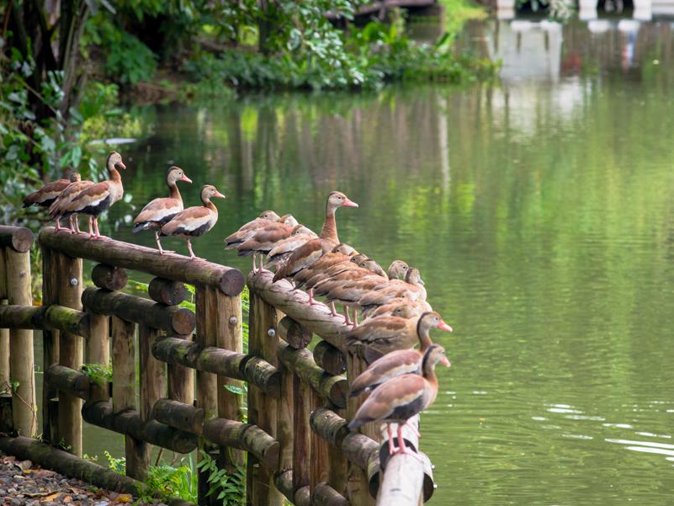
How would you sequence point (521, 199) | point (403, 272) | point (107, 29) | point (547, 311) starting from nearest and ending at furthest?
point (403, 272) < point (547, 311) < point (521, 199) < point (107, 29)

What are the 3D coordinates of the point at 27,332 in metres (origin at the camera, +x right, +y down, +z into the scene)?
(-1.93, 0.50, 13.39)

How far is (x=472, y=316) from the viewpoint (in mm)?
21688

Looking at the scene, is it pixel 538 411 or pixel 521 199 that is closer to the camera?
pixel 538 411

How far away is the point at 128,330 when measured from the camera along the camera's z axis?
41.0ft

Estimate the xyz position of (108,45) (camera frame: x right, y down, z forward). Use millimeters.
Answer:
(-6249, -5651, 58709)

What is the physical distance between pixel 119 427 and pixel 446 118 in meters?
36.9

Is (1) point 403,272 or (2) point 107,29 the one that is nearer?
(1) point 403,272

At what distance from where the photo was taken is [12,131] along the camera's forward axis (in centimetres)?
2381

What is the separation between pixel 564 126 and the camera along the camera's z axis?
45153mm

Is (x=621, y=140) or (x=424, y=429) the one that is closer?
(x=424, y=429)

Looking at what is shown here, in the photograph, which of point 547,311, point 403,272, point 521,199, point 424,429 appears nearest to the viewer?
point 403,272

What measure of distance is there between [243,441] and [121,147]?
31658 millimetres

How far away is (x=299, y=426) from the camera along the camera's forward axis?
10503 millimetres

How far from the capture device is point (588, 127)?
44529mm

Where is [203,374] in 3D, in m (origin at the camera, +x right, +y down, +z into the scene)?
(-0.72, 0.66, 11.65)

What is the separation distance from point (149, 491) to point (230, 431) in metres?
0.92

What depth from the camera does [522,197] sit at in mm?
32496

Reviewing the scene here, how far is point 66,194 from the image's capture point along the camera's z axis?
13714 mm

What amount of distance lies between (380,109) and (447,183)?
18.5m

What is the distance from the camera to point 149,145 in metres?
43.3

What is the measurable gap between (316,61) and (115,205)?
4.40 metres

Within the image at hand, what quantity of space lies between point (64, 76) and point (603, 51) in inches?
2085
